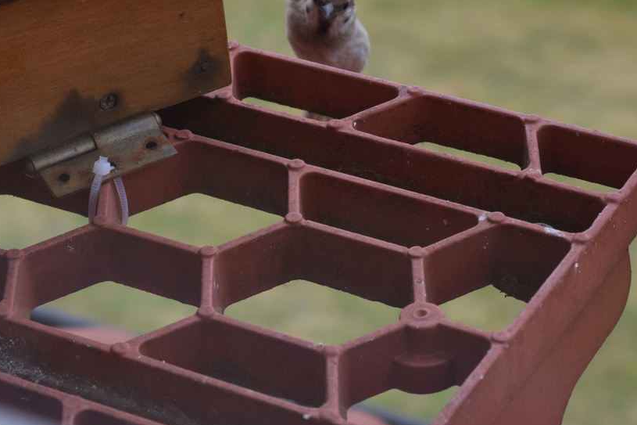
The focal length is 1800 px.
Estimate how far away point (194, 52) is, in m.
0.664
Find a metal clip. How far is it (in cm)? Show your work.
Pixel: (104, 143)
Edge pixels: (26, 171), (165, 134)
Size in pixels = √((165 - 26)² + (171 - 134)²) = 144 px
Real size ≈ 5.2 cm
Distance from the camera = focal length × real size / size in pixels = 1800 × 5.2 / 144 = 65.0 cm
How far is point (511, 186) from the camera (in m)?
0.634
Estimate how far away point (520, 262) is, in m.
0.608
